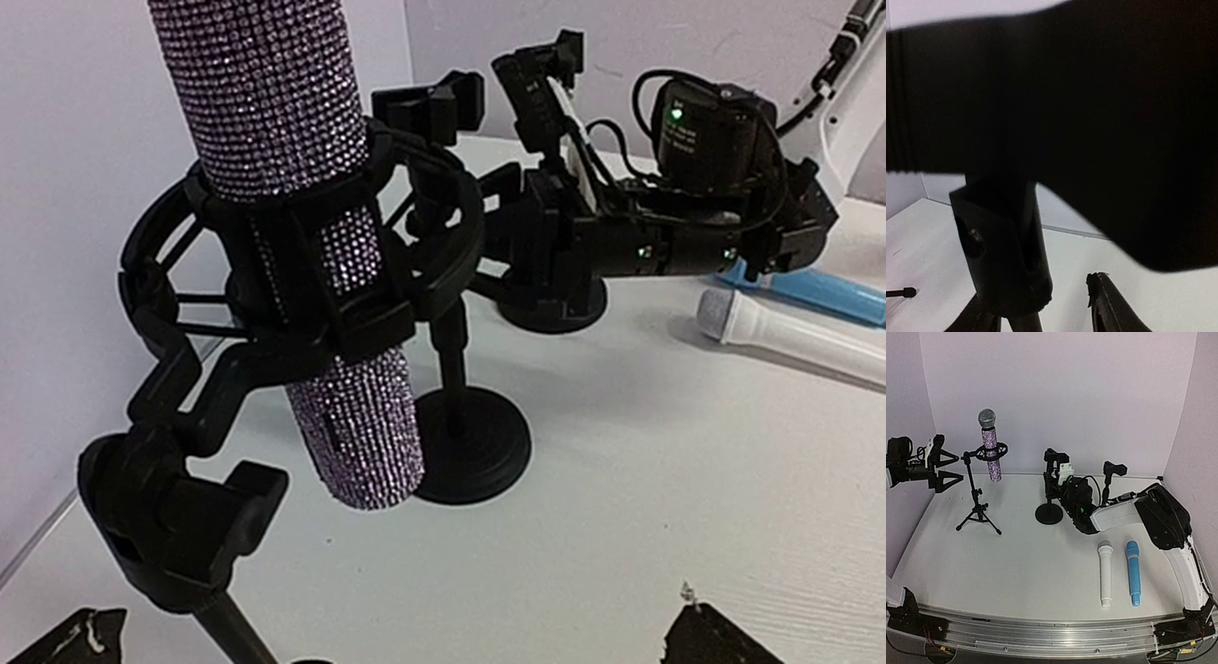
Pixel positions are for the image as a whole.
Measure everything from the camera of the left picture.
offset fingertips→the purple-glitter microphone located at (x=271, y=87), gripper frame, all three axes About 24 mm left, 78 mm up and 67 mm forward.
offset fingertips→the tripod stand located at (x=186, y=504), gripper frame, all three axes About 35 mm left, 16 mm up and 18 mm forward.
